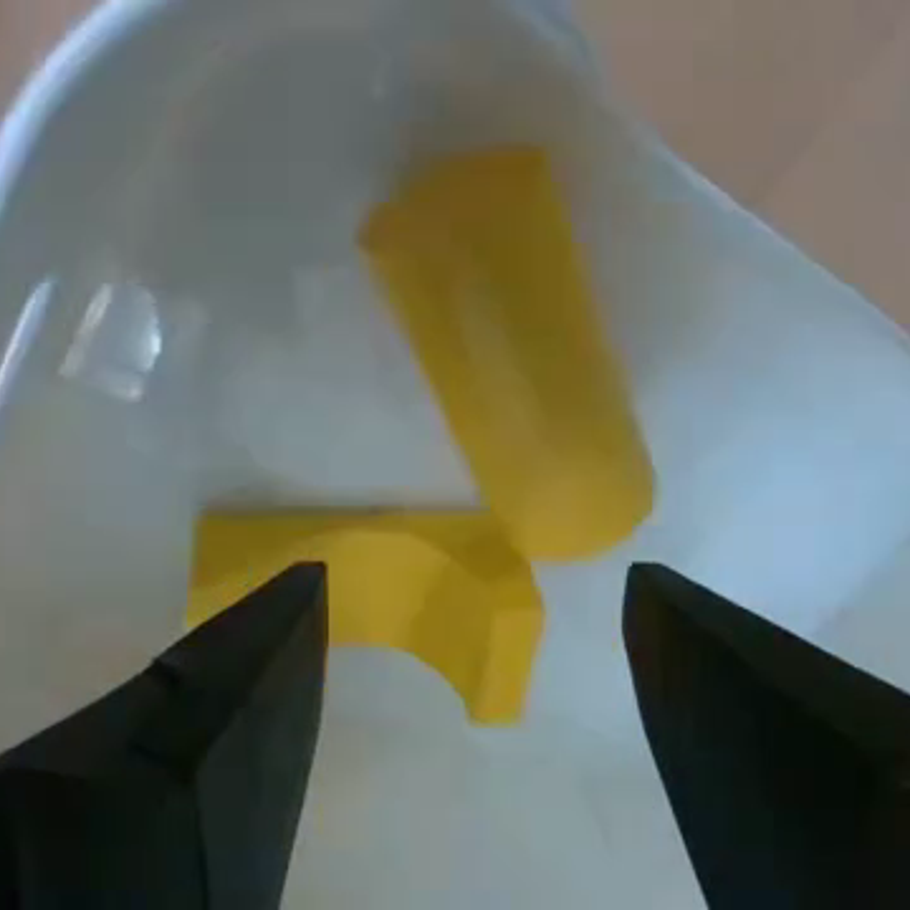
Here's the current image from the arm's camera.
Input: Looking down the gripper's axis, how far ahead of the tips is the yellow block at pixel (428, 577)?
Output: It's 0.044 m.
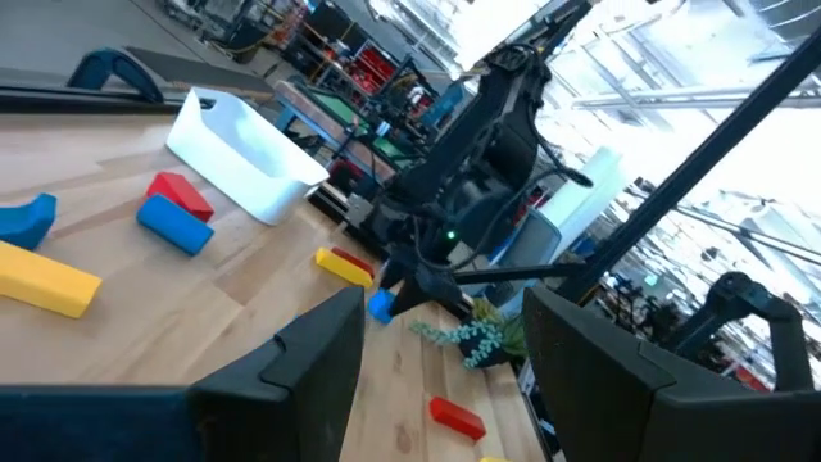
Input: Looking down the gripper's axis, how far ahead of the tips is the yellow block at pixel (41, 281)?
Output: It's 0.134 m.
